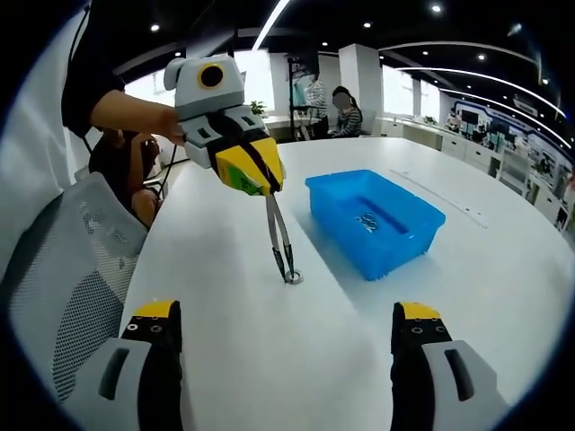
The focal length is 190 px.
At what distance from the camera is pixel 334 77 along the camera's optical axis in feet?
11.860

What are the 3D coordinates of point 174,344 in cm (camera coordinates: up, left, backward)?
(-6.0, 5.4, -6.4)

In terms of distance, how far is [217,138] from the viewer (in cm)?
13.8

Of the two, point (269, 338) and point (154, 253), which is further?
point (154, 253)

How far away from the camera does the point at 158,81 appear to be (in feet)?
8.795

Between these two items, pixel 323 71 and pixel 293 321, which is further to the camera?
pixel 323 71

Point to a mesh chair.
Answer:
[73, 270]

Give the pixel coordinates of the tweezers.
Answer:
(288, 254)

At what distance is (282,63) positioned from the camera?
330.5 cm

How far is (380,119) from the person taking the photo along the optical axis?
9.242ft

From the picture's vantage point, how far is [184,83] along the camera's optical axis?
4.98 inches

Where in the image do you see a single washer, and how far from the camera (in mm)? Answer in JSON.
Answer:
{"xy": [294, 277], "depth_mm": 186}

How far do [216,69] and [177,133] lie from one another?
0.102m

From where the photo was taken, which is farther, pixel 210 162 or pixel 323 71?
pixel 323 71

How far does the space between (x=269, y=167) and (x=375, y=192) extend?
0.722 ft

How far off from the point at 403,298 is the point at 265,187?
0.163 metres

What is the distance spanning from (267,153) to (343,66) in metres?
4.762

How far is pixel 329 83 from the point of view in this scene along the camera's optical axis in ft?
12.046

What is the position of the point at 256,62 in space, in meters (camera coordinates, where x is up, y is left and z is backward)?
(3.517, 0.711, -3.131)

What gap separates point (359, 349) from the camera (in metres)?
0.116
